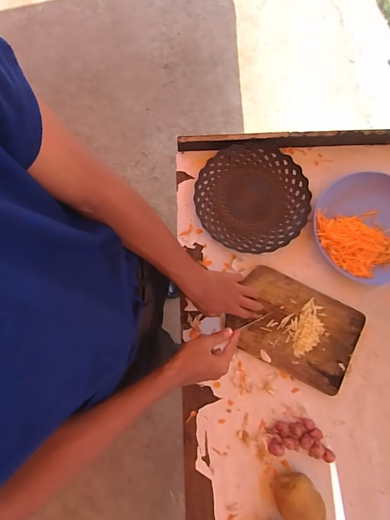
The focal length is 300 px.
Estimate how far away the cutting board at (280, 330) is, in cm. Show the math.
Endpoints: (227, 316), (345, 375)
Real size ≈ 25.3 cm
Size in the image = √((345 - 227)² + (375 - 316)²) = 132 px
Depth = focal length · real size / size in the image = 300 · 25.3 / 132 = 57.5 cm
